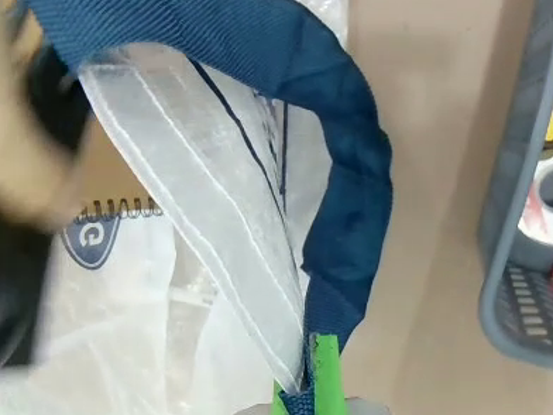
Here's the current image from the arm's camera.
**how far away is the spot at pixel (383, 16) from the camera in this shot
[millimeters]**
Approx. 316 mm

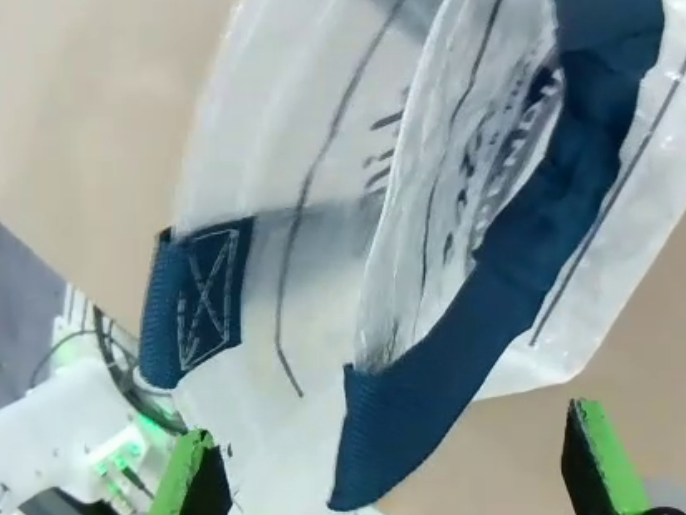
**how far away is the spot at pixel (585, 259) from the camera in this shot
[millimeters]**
Approx. 327 mm

